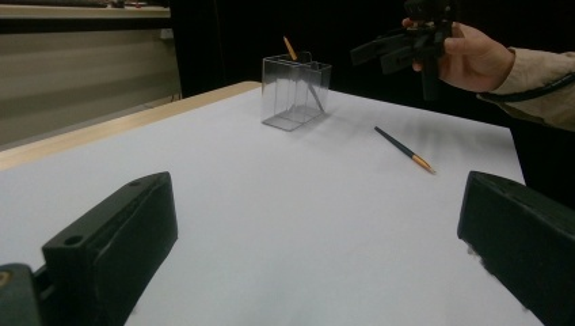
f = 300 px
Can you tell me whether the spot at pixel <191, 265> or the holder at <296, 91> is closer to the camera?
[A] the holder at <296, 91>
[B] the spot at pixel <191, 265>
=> B
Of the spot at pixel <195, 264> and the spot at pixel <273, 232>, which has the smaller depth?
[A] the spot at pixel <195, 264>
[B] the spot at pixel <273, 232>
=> A
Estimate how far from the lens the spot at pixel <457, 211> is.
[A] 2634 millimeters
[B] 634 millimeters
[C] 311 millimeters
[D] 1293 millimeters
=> C
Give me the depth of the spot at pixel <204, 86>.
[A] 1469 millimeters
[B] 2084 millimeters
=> A
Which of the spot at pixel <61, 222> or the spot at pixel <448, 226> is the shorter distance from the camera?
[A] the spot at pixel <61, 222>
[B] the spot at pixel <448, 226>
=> A
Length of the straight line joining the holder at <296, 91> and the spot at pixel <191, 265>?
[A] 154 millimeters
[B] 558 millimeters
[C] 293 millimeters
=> C
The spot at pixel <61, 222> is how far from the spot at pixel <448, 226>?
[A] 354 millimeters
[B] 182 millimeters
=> A
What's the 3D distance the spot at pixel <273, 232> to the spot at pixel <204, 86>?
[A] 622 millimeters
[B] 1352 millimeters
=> B
